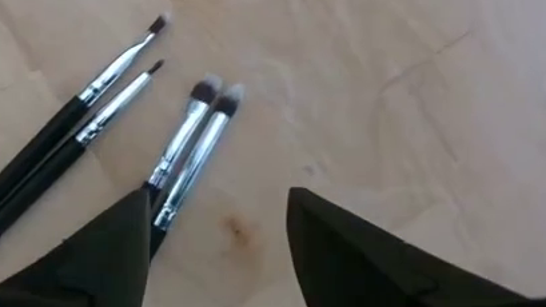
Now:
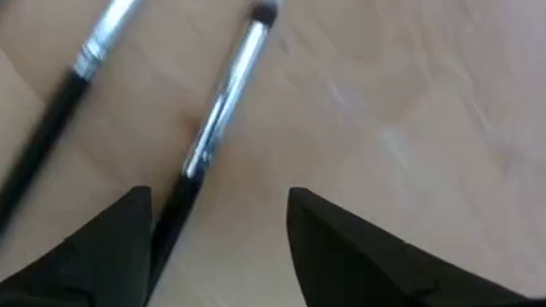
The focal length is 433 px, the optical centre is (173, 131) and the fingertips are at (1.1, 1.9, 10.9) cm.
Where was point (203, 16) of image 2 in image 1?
[247, 145]
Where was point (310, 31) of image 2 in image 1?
[327, 161]
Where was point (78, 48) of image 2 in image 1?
[155, 165]
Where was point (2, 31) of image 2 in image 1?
[103, 150]
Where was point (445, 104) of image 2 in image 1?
[437, 224]
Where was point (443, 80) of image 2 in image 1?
[437, 209]
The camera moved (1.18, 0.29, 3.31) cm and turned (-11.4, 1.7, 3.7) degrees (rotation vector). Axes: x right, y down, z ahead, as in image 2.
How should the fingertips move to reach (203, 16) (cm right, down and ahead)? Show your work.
Match in image 1: (247, 145)
Lens distortion: small
Corrected for the turn = (247, 145) rotated by (11.4, -1.7, -3.7) degrees = (233, 54)
Parallax in y = 54 - 16 = 38 px
Pixels from centre = 54 - 131 = -77 px
Depth = (focal length * move down - pixels from centre * move ahead) / parallax = (433 * 0.29 - (-77) * 3.31) / 38 = (125.57 - (-254.87)) / 38 = 380.44 / 38 = 10.0 cm
Right of the camera = (x - centre x) * depth / focal length = (203 - 173) * 10.0 / 433 = 0.7 cm
Down from the camera = (y - centre y) * depth / focal length = (16 - 131) * 10.0 / 433 = -2.7 cm
From the fingertips = (right, down, depth) - fingertips = (0.7, -2.7, 10.0) - (1.1, 1.9, 10.9) = (-0.4, -4.6, -0.9) cm
Between the fingers? no
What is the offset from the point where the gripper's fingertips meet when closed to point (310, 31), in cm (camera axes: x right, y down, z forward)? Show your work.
Match in image 1: (327, 161)
Lens distortion: small
Corrected for the turn = (327, 161) rotated by (11.4, -1.7, -3.7) degrees = (313, 65)
Parallax in y = 65 - 31 = 34 px
Pixels from centre = 65 - 131 = -66 px
Depth = (focal length * move down - pixels from centre * move ahead) / parallax = (433 * 0.29 - (-66) * 3.31) / 34 = (125.57 - (-218.46)) / 34 = 344.03 / 34 = 10.1 cm
Right of the camera = (x - centre x) * depth / focal length = (310 - 173) * 10.1 / 433 = 3.2 cm
Down from the camera = (y - centre y) * depth / focal length = (31 - 131) * 10.1 / 433 = -2.3 cm
From the fingertips = (right, down, depth) - fingertips = (3.2, -2.3, 10.1) - (1.1, 1.9, 10.9) = (2.1, -4.2, -0.8) cm
Between the fingers? no
